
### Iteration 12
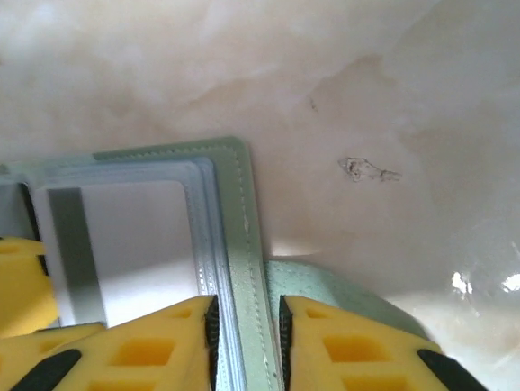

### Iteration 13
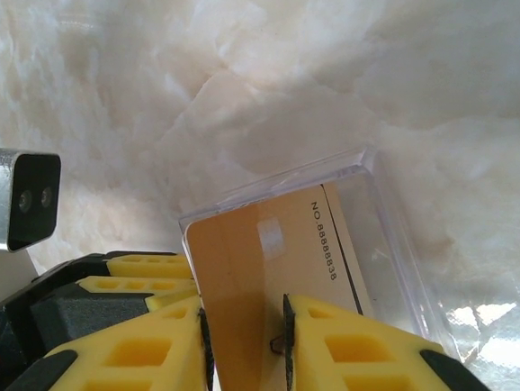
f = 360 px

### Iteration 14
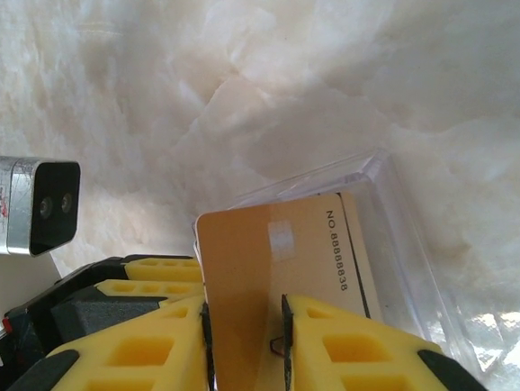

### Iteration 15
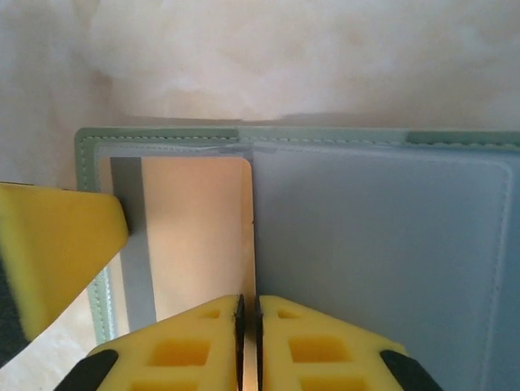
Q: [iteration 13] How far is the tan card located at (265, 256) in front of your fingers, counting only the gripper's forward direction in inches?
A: 0.3 inches

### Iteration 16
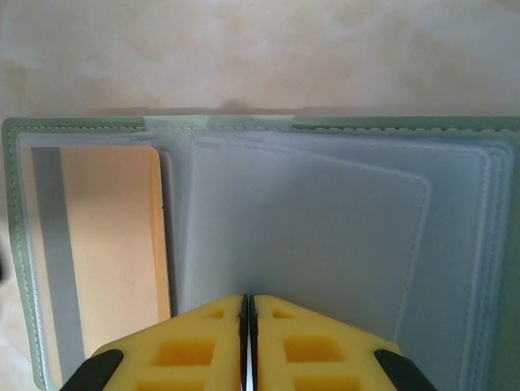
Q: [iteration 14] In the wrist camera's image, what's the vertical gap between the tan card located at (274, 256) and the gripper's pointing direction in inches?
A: up 0.5 inches
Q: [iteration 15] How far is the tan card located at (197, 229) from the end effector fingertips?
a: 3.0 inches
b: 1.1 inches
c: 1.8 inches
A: b
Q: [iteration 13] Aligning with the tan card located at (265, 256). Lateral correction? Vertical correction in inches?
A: right 0.2 inches, then up 0.5 inches
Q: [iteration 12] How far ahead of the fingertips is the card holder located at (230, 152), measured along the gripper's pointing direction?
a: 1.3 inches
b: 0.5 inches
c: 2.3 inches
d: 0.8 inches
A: a
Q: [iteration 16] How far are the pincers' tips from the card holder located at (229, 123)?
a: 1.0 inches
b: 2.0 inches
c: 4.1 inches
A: b
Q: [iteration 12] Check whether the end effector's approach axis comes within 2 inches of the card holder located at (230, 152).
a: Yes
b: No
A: a
